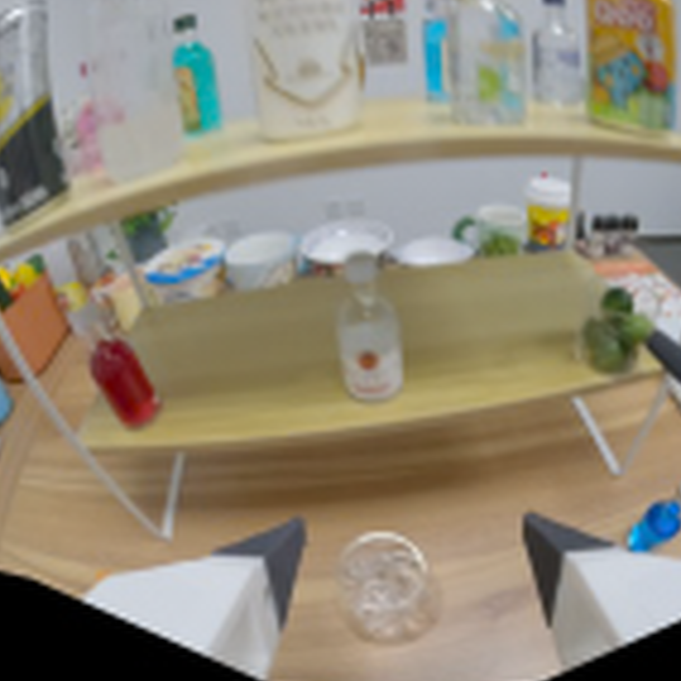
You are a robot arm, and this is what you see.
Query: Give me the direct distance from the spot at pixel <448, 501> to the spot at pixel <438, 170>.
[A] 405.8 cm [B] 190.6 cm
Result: B
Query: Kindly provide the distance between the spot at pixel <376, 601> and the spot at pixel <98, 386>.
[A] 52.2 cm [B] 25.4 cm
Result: B
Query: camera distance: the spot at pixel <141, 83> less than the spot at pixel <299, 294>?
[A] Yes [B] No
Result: A
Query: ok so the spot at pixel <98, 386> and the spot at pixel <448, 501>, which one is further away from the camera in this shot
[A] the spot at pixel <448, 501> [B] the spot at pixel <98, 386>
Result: A
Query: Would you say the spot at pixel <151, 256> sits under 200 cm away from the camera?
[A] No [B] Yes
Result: B
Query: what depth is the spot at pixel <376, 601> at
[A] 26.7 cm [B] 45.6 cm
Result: A
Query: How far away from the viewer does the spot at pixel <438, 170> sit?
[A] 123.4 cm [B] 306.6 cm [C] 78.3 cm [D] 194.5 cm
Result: D
